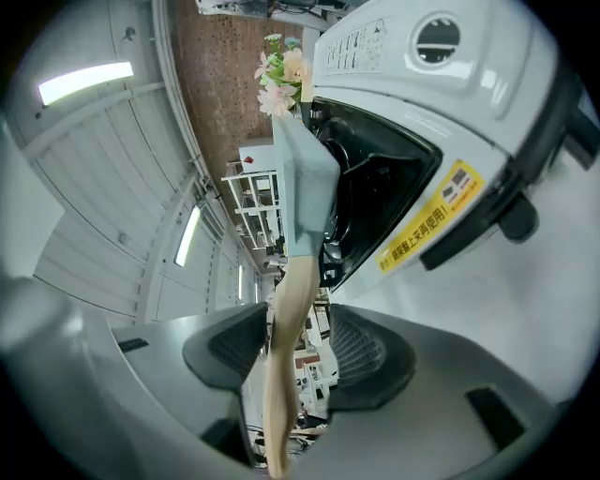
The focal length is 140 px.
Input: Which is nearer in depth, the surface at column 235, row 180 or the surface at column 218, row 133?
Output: The surface at column 218, row 133
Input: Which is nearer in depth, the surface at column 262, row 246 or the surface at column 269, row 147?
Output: The surface at column 269, row 147
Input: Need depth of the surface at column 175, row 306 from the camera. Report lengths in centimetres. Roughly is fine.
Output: 197 centimetres
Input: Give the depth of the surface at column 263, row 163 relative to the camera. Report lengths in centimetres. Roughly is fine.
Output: 259 centimetres
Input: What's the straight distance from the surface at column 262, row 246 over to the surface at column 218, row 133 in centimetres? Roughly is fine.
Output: 375 centimetres
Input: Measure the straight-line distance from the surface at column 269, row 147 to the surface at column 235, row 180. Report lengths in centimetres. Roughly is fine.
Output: 128 centimetres
